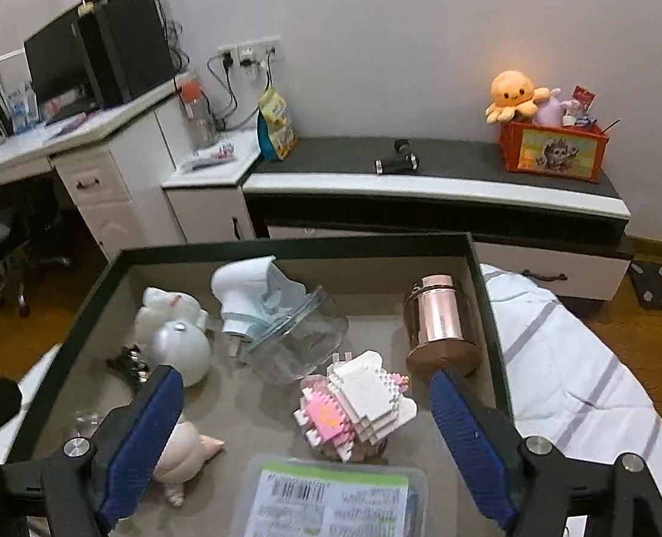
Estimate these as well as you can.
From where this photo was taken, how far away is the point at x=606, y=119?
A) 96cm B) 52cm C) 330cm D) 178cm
A
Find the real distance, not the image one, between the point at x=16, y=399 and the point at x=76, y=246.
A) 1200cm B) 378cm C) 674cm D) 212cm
D
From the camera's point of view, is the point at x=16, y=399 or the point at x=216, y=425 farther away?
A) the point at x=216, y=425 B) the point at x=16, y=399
A
